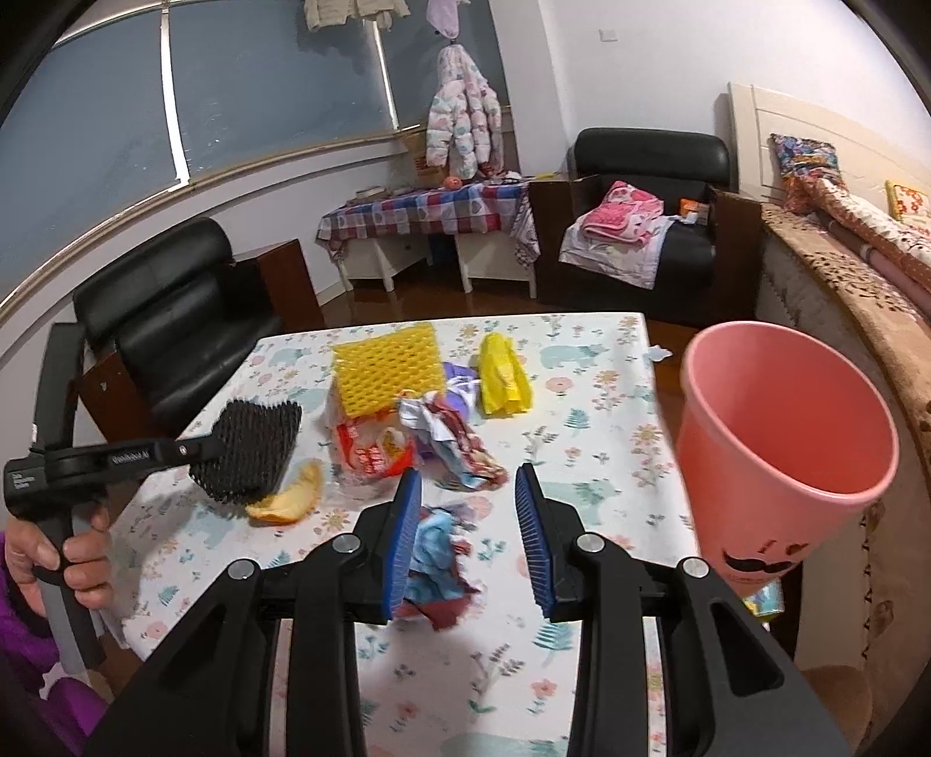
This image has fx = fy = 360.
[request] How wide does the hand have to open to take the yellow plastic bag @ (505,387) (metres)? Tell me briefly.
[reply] The yellow plastic bag @ (505,387) is approximately 0.037 meters in width.
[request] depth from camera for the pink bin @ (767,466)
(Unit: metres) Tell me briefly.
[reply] The z-distance from the camera to the pink bin @ (767,466) is 0.148 meters.
